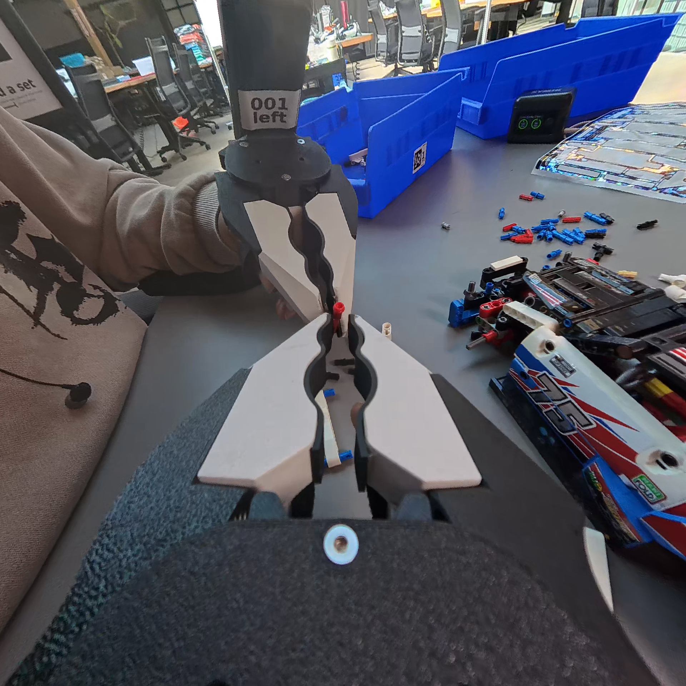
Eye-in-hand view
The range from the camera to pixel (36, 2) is 382.5 centimetres.
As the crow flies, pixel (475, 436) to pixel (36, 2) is 718.3 centimetres.
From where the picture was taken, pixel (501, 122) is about 48.4 centimetres away.
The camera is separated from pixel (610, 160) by 34.4 centimetres.
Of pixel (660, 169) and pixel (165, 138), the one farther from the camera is pixel (165, 138).
